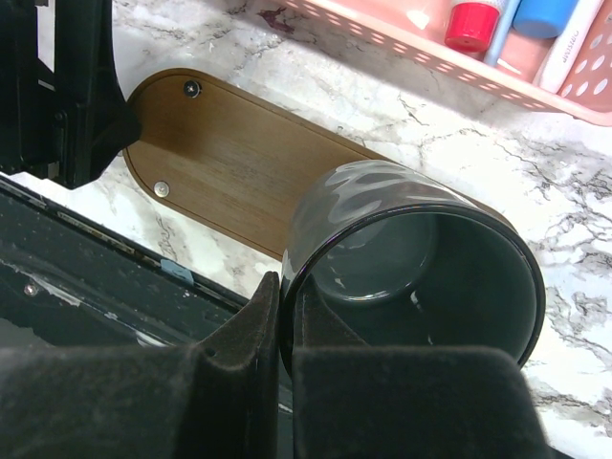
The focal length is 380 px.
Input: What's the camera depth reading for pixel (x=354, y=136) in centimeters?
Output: Maybe 28 cm.
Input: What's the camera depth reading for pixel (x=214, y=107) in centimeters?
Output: Maybe 26 cm.
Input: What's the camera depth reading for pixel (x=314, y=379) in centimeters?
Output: Maybe 4 cm.
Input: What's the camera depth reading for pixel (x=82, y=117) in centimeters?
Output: Maybe 18 cm.
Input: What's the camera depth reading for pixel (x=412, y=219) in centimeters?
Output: Maybe 20 cm.
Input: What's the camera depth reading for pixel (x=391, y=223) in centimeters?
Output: Maybe 20 cm.
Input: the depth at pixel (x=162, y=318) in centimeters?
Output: Looks like 34 cm.
